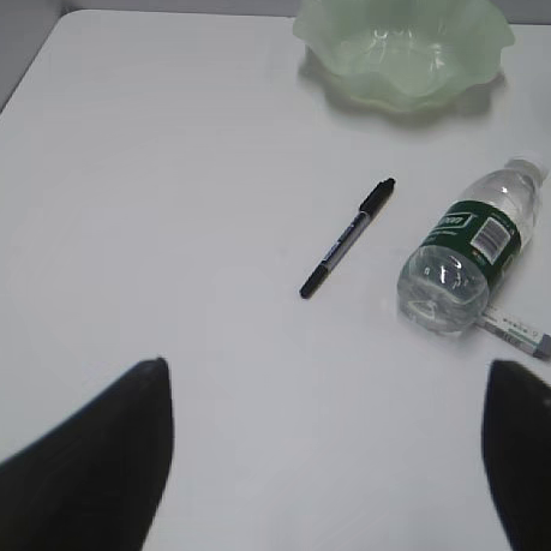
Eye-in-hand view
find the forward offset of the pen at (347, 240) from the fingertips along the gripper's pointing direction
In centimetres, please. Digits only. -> 32.4
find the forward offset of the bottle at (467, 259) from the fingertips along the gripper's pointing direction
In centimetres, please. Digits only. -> 25.1
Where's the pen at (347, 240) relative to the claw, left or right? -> right
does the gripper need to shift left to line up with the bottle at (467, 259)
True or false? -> false
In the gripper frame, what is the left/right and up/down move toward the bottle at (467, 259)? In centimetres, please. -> right: 9.5 and down: 6.9
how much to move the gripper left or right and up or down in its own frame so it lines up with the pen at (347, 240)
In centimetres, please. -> right: 2.2 and down: 8.4
